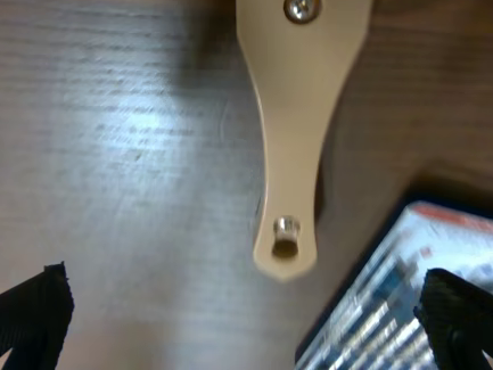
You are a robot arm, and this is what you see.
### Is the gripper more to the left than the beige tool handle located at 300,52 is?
yes

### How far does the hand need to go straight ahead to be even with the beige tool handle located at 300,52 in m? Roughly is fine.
0.03 m

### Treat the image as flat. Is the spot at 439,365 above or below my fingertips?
below

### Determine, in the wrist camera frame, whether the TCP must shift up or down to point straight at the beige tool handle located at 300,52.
up

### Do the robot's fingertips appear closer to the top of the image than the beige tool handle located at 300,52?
no

